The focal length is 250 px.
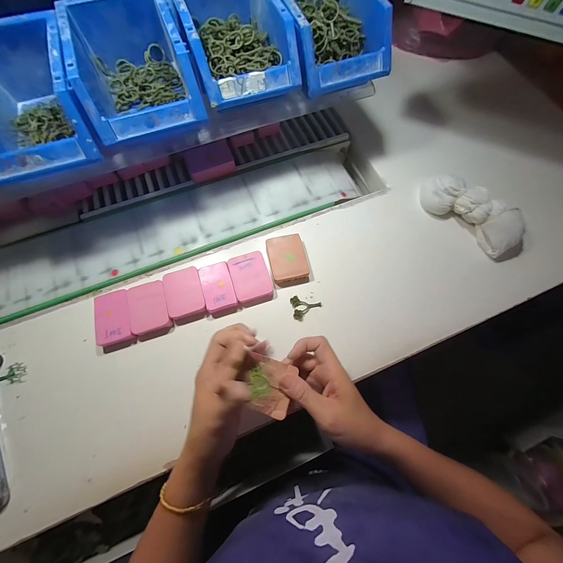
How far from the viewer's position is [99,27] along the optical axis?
1.052ft

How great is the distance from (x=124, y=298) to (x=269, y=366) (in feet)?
0.76

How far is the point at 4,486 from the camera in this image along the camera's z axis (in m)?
0.28

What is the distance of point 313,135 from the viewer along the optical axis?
1.590ft

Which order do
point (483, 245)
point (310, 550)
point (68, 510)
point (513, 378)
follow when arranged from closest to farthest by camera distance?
point (310, 550)
point (68, 510)
point (483, 245)
point (513, 378)

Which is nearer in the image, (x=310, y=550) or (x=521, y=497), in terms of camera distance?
(x=310, y=550)

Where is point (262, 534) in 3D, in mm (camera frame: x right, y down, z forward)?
(-17, 227, 223)

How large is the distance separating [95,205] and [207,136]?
0.790 feet

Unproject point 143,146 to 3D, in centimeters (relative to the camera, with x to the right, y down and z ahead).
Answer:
(-18.2, -17.7, 32.8)

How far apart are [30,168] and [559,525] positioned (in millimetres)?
1472

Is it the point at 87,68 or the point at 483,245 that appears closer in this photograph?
the point at 87,68

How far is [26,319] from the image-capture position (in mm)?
350

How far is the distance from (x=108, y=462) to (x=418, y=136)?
73.2 cm

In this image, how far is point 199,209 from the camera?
0.41 metres

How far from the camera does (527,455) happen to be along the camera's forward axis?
0.81 m

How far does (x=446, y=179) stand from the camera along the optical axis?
405 millimetres

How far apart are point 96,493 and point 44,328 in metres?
0.22

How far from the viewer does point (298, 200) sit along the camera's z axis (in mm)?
418

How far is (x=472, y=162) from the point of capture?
17.25 inches

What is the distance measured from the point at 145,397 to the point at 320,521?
0.25 m

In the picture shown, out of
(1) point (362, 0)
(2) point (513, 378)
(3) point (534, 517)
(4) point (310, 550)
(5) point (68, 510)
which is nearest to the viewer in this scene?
(4) point (310, 550)

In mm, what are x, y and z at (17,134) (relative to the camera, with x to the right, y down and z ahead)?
(-332, -185, 313)

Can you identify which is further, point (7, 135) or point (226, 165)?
point (226, 165)
